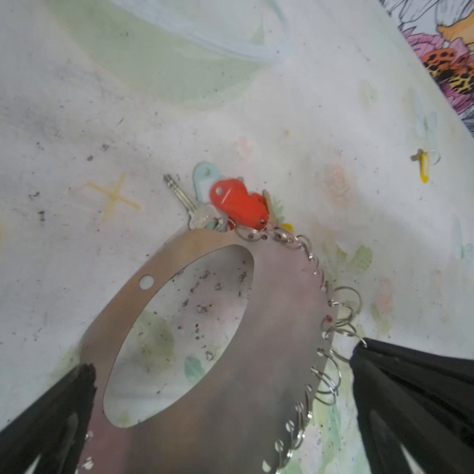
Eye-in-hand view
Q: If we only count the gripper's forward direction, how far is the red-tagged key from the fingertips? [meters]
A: 0.136
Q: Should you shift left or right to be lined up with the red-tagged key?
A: right
